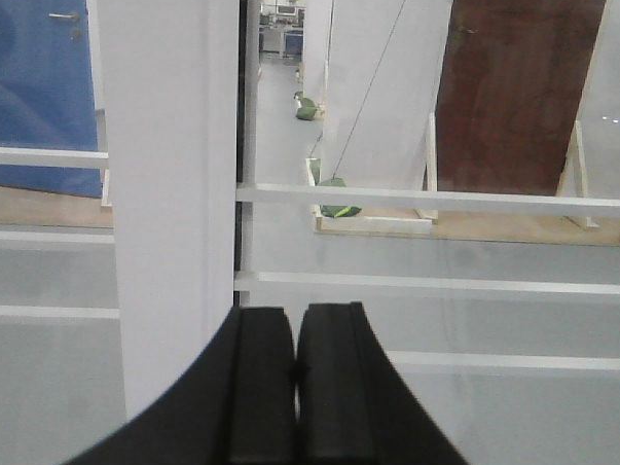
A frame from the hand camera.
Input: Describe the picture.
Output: A black gripper points towards white horizontal rails and a wide white post, with a grey surface, blue and brown panels and some green items beyond.
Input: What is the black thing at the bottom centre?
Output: the gripper's fingers
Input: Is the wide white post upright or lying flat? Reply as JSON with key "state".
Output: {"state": "upright"}
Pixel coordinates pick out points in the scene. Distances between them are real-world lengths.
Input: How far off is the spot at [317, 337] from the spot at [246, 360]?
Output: A straight line from the spot at [246, 360] to the spot at [317, 337] would be 1.4 centimeters long.
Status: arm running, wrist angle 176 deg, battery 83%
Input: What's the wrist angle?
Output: 176 deg
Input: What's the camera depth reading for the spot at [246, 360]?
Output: The spot at [246, 360] sits 9.5 centimeters from the camera.
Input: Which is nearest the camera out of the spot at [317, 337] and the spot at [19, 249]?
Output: Checking the spot at [317, 337] against the spot at [19, 249], the one with less depth is the spot at [317, 337].
